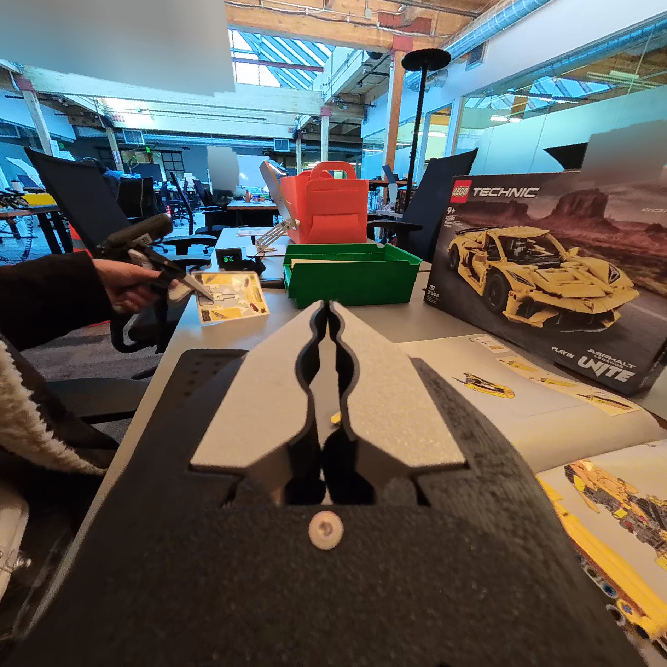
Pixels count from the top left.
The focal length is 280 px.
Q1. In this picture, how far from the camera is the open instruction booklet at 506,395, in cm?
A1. 35.5 cm

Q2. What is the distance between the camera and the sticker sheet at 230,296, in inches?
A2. 23.0 in

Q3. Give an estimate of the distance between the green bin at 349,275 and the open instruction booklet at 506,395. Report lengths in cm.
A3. 36.3 cm

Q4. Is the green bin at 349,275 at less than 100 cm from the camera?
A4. yes

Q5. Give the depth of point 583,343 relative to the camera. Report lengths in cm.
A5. 40.6 cm

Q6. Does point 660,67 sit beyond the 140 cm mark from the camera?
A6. yes

